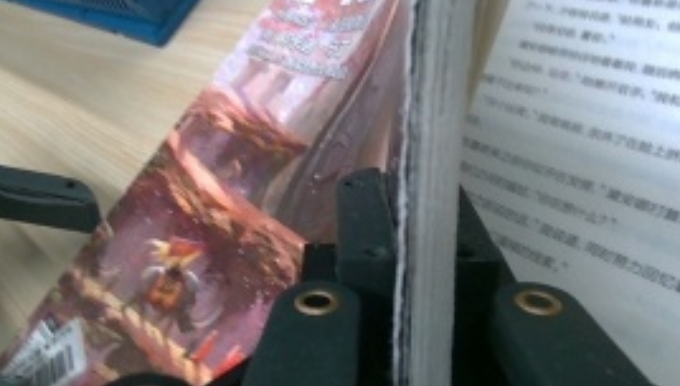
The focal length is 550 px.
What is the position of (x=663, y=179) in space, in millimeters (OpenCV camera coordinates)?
(73, -3, 123)

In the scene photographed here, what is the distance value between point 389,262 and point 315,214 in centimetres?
8.0

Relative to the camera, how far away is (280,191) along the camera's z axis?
167 mm

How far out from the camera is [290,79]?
190 mm

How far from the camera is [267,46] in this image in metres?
0.20

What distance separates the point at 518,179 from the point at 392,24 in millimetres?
72

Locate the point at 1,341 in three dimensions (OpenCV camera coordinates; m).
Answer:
(-0.126, 0.055, 0.206)

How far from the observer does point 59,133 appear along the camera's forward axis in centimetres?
25.9

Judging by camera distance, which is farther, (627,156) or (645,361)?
(627,156)

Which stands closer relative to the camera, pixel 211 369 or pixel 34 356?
pixel 211 369

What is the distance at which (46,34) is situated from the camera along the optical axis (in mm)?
323

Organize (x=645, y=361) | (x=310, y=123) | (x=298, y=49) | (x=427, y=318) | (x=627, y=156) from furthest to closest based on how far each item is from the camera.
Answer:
1. (x=298, y=49)
2. (x=310, y=123)
3. (x=627, y=156)
4. (x=645, y=361)
5. (x=427, y=318)

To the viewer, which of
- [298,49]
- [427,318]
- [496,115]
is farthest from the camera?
[298,49]

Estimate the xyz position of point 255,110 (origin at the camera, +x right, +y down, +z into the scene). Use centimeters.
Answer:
(-2.9, -2.9, 19.1)

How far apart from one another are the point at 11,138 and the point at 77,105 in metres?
0.05

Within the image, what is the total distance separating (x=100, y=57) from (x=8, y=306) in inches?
5.08

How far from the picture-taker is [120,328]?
175 mm

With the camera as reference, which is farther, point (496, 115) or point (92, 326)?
point (92, 326)

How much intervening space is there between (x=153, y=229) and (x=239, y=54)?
7.6 cm

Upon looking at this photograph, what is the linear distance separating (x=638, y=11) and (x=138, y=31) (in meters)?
0.21

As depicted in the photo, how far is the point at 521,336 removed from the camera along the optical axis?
0.07m

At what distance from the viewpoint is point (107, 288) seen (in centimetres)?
18.5

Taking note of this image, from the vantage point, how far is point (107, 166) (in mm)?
228
